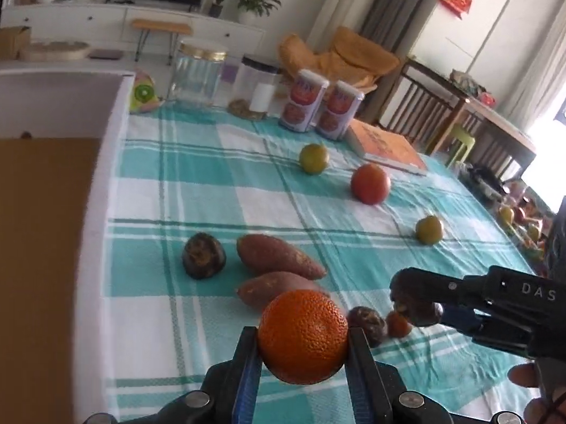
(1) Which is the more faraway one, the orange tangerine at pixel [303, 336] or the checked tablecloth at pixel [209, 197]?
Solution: The checked tablecloth.
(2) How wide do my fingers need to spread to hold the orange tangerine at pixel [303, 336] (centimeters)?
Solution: Approx. 3.1 centimeters.
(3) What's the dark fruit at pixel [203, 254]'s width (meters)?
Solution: Approx. 0.042 meters.
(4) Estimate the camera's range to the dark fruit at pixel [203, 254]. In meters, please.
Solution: Approx. 0.295 meters.
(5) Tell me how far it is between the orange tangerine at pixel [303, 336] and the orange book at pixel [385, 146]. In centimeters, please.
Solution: Approx. 69.4 centimeters.
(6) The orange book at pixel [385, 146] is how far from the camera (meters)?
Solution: Approx. 0.714 meters.
